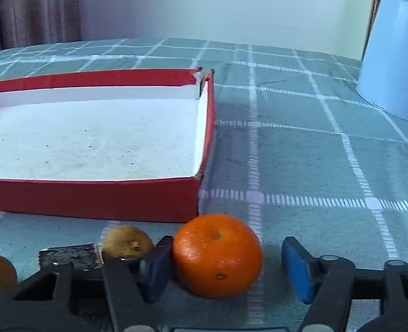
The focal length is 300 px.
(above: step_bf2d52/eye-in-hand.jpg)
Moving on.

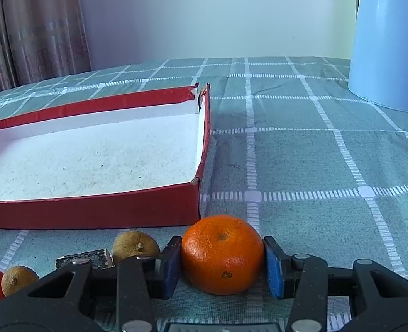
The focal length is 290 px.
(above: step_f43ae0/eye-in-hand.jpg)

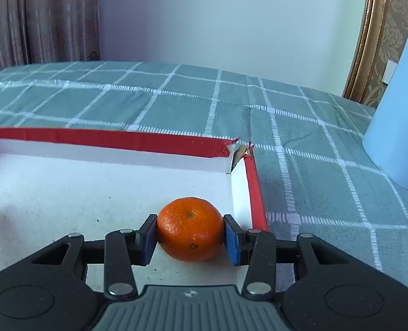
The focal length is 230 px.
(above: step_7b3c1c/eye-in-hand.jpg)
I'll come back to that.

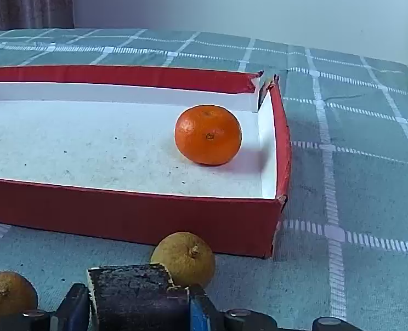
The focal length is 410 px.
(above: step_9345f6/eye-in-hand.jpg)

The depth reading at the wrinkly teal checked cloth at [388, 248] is 22 cm.
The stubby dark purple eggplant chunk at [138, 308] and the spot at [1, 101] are 32 cm apart.
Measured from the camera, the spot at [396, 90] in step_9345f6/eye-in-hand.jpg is 49 cm away.
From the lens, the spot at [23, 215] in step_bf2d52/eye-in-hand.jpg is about 19 cm away.
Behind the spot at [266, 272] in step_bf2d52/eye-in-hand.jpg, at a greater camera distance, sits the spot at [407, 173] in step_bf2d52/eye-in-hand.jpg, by 8 cm.
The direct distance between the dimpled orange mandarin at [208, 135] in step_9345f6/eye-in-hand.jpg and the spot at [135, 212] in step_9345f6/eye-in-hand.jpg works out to 9 cm.
